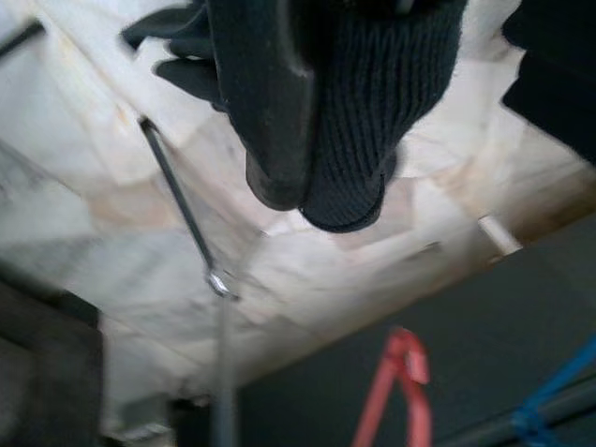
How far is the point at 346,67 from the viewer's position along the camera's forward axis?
0.071 metres

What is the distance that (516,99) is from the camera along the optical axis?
0.738m

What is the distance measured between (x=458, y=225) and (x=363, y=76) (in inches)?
43.07

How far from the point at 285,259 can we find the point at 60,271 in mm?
554

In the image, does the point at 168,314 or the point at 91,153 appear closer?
the point at 91,153

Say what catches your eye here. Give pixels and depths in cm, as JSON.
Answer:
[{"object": "cloth", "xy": [369, 101], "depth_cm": 7.5}]

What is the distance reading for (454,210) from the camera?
1.028 meters

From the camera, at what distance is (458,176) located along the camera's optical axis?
0.959 metres

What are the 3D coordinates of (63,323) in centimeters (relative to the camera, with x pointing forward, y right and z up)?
(83.6, -53.6, -22.9)

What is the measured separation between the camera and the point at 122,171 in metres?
0.781

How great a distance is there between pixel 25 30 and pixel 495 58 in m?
0.873

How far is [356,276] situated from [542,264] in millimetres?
483

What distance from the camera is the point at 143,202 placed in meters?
0.829

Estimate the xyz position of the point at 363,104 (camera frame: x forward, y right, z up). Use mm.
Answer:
(75, 13, 24)

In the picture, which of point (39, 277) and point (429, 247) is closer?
point (39, 277)

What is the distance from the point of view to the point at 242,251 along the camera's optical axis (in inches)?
38.39

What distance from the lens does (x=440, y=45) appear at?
0.068 m

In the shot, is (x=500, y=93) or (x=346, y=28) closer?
(x=346, y=28)
